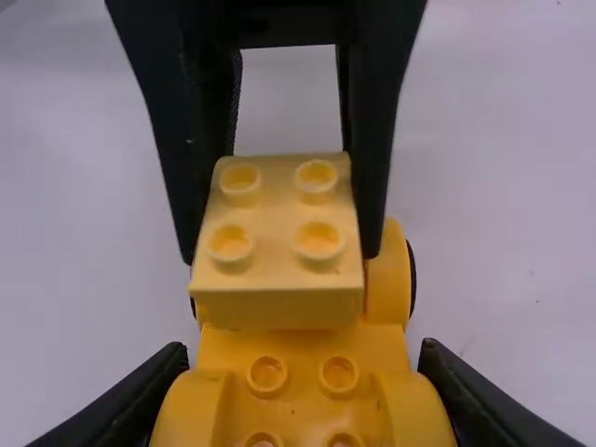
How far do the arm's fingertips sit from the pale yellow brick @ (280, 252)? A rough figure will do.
4 centimetres
